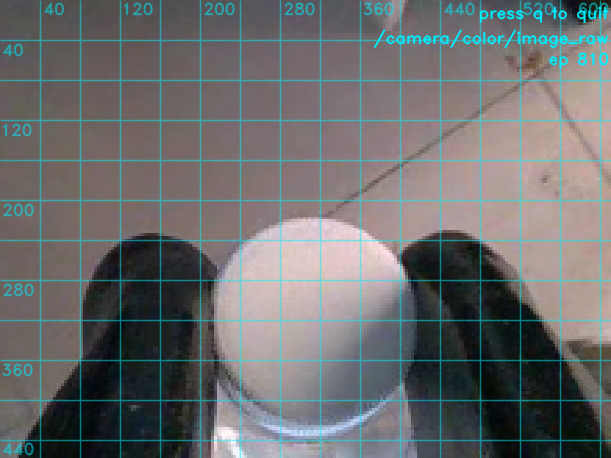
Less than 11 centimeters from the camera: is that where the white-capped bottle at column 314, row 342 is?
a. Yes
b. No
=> a
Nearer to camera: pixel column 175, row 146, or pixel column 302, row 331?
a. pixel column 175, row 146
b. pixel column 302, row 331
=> b
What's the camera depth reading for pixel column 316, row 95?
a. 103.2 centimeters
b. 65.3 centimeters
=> b
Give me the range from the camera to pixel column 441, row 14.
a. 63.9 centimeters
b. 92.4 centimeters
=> a
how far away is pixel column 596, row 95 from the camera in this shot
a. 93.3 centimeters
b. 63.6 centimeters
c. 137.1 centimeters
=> b
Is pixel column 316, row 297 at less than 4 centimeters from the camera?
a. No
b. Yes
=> a
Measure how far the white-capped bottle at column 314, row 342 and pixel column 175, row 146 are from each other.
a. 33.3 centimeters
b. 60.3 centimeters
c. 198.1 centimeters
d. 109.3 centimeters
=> b
